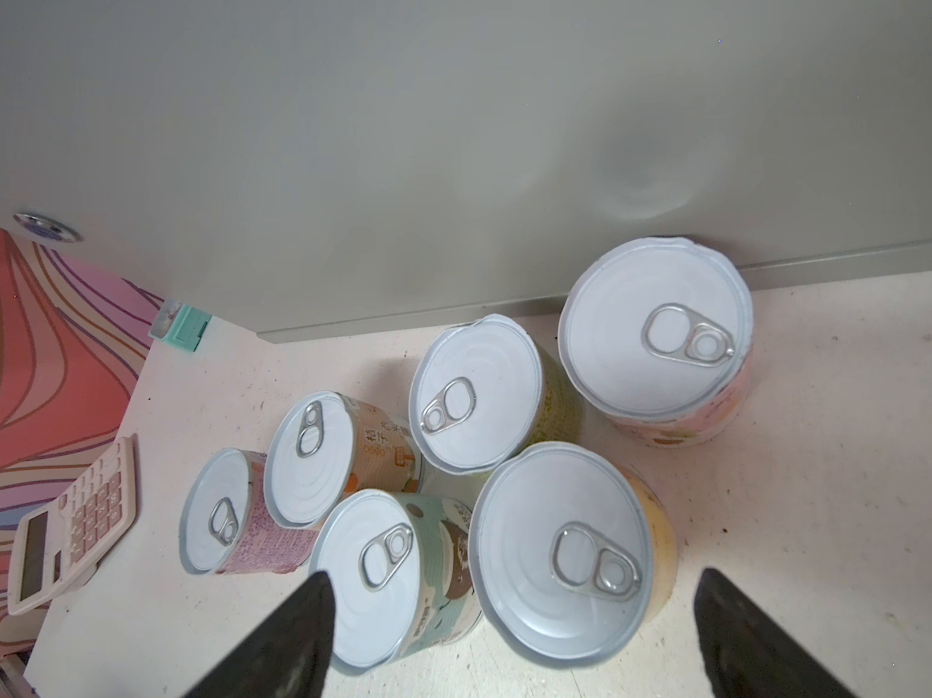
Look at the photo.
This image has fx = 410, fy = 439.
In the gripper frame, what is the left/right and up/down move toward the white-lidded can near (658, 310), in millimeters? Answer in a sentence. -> In the gripper frame, pointing the fingers straight at the white-lidded can near (658, 310) calls for a shift of 63 mm to the right and 31 mm up.
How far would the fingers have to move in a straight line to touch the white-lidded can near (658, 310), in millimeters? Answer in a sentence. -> Measured at the fingertips, my distance to the white-lidded can near (658, 310) is 116 mm.
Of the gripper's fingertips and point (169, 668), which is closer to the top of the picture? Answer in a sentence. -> The gripper's fingertips are closer to the top edge than point (169, 668).
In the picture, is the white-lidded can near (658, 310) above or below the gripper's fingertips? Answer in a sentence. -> The white-lidded can near (658, 310) appears above the gripper's fingertips in the picture.
